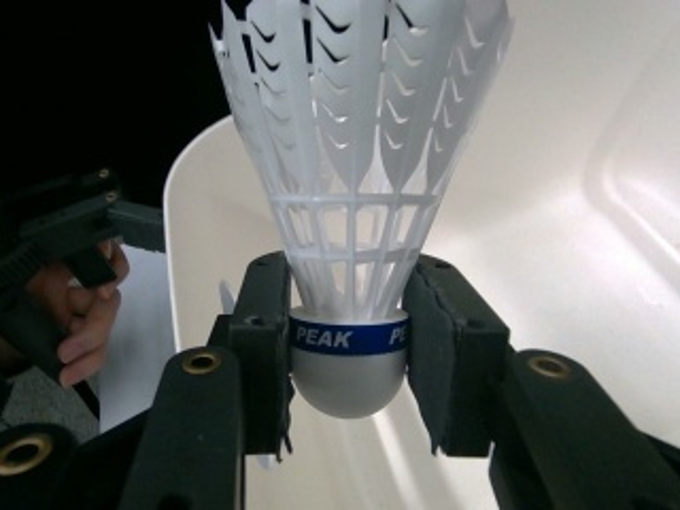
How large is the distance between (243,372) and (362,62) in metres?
0.049

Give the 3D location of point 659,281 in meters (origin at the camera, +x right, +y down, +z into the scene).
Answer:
(0.173, 0.014, 0.266)

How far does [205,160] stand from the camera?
0.200m

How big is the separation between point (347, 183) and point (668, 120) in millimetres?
262

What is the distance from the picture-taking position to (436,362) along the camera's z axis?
77 mm

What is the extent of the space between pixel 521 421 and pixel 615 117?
26.9 cm

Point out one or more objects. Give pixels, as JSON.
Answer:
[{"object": "blue band", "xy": [349, 338]}]

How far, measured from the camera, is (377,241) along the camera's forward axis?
77mm

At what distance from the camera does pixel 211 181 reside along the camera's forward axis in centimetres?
20.7

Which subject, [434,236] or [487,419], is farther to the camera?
[434,236]

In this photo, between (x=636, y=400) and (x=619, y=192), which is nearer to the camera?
(x=636, y=400)

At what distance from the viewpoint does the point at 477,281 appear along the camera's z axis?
0.290m

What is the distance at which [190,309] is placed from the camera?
156mm

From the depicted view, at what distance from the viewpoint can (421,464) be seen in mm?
243

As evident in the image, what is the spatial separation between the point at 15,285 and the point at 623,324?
0.308 meters

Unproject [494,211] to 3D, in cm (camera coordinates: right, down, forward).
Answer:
(9.8, -2.8, 30.5)

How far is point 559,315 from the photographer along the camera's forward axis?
26.9 centimetres

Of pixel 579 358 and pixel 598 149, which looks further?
pixel 598 149
